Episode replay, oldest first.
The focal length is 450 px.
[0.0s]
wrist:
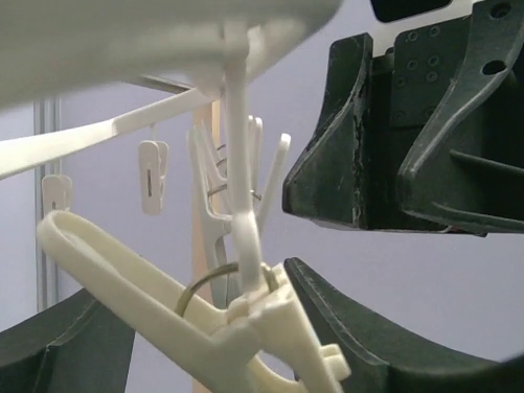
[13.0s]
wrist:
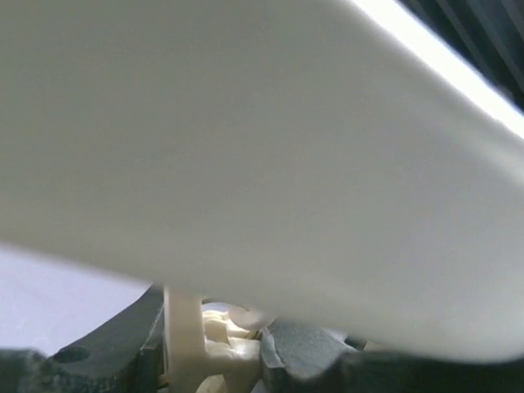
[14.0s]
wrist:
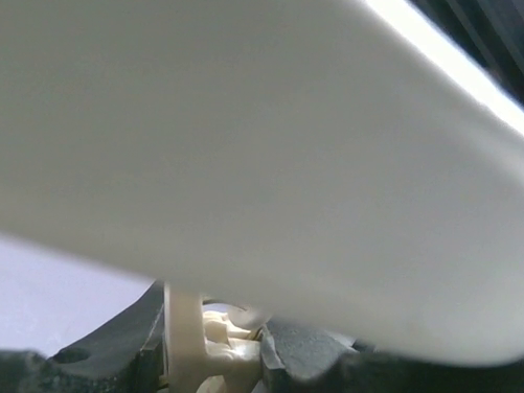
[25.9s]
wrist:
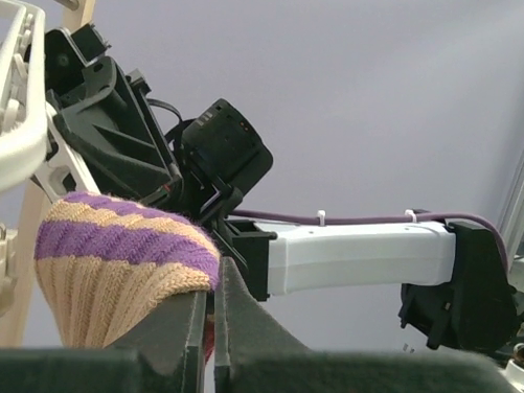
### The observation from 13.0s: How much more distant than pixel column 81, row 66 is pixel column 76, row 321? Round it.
The range offset of pixel column 76, row 321 beyond pixel column 81, row 66 is 69 cm.

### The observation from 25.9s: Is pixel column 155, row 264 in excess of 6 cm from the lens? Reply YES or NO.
YES

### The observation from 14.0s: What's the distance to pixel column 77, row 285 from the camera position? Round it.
The depth of pixel column 77, row 285 is 72 cm.

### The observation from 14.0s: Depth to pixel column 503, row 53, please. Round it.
Pixel column 503, row 53 has a depth from the camera of 245 cm.

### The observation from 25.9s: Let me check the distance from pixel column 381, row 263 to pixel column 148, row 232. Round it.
Between pixel column 381, row 263 and pixel column 148, row 232, the distance is 32 cm.

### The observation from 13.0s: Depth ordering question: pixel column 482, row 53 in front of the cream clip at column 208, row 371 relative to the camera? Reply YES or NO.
NO

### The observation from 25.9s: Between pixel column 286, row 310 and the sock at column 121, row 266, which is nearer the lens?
From the camera's viewpoint, the closer of the sock at column 121, row 266 and pixel column 286, row 310 is the sock at column 121, row 266.

